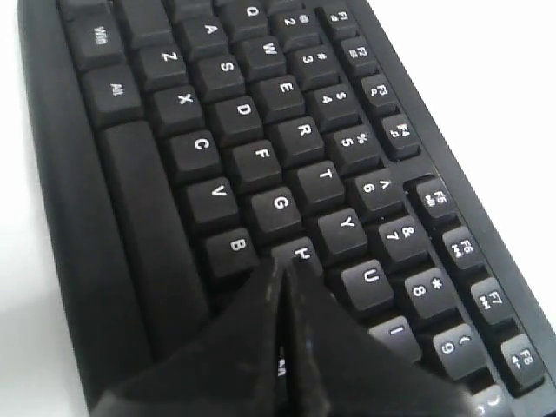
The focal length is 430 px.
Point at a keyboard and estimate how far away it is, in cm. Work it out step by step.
Pixel: (253, 130)
Edge pixels: (46, 208), (482, 208)
Apparent size = 482 − 46 = 436 px
True size ≈ 15.1 cm
Distance = focal length × true size / apparent size = 430 × 15.1 / 436 = 14.9 cm
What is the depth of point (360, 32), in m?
0.18
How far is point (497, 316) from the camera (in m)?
0.14
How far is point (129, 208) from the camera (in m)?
0.14
